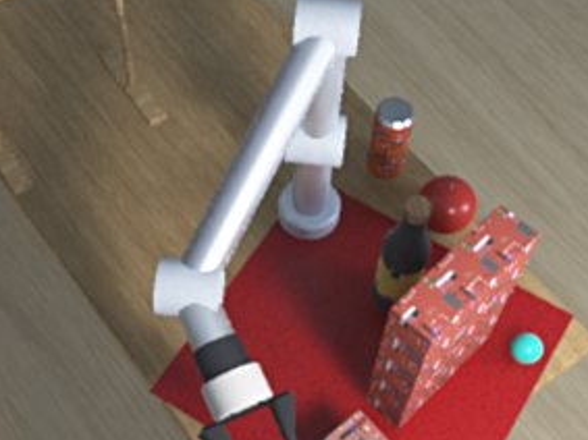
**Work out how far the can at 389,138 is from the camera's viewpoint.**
Around 4.5 ft

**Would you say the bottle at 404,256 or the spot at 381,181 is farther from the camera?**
The spot at 381,181

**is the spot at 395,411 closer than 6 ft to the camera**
Yes

